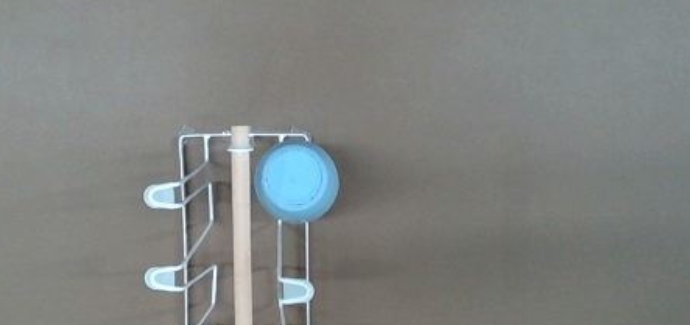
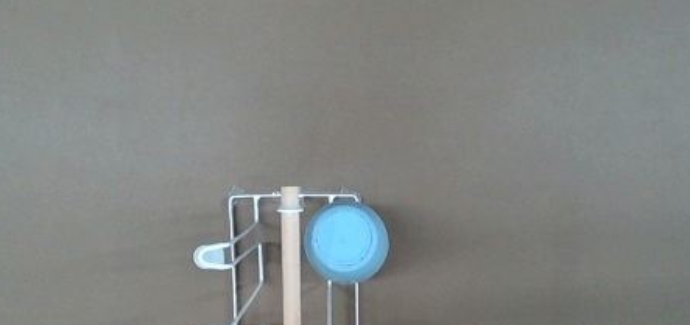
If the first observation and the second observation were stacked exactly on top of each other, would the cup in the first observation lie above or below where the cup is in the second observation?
above
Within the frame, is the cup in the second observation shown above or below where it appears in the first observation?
below
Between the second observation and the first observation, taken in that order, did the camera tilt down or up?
down
